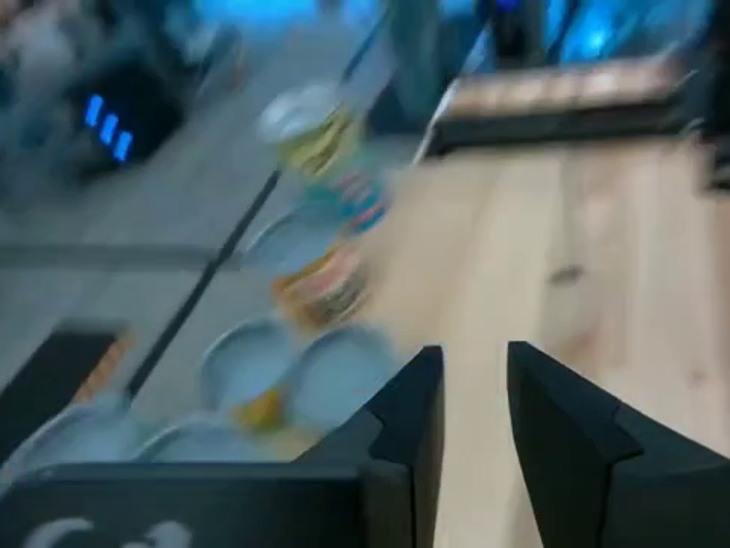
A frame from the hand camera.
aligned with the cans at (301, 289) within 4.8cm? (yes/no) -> no
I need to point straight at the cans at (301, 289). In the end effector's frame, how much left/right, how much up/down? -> left 9.0cm, then down 5.7cm
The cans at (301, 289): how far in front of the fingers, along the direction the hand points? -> about 19.1cm
